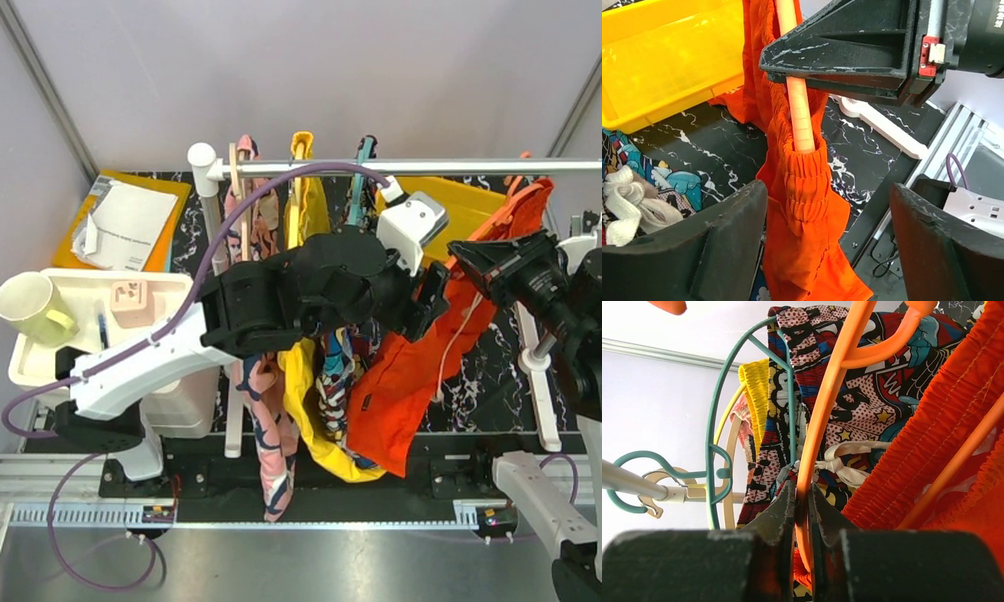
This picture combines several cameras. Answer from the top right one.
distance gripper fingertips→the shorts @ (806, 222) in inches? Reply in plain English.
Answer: It measures 1.8 in.
